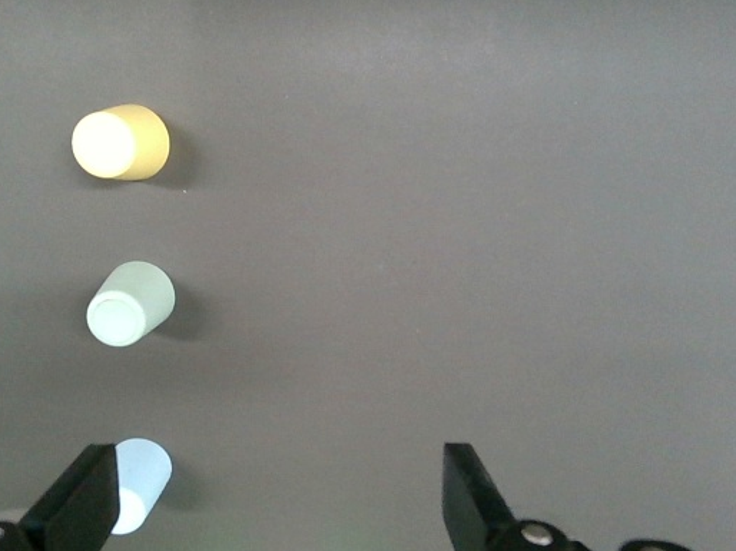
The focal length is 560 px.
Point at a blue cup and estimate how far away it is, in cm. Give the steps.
Position in the image: (139, 484)
Edges: (141, 525), (144, 439)
Size in pixels = √((144 - 141)² + (525 - 439)²) = 86 px
Real size ≈ 9.8 cm
Distance from the camera = focal length × real size / size in pixels = 560 × 9.8 / 86 = 63.8 cm
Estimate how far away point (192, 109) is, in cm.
55.8
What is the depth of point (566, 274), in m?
0.611
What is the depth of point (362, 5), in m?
0.536
